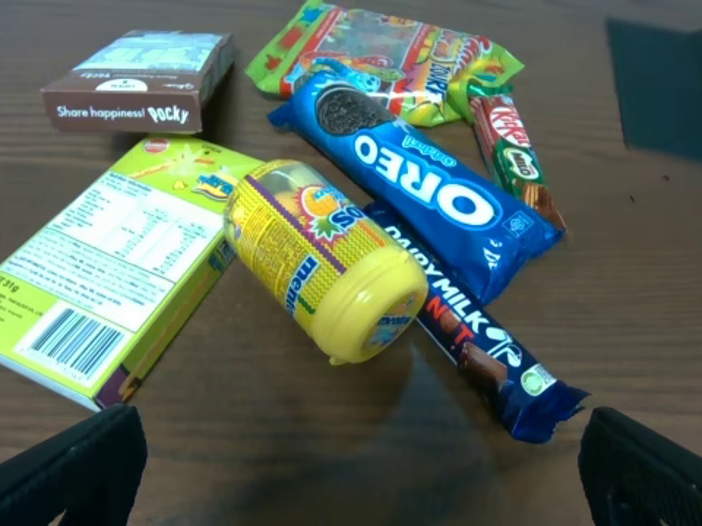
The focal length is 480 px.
Operator: In a mirror-image copy of this picture, where would the lid be relative to the brown snack pack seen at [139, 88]: left or right?
Robot: Left
Operator: If the photo were mistakenly rotated 180 degrees and then flipped left-to-right, which side of centre would the brown snack pack be on, right or left?
Robot: Left
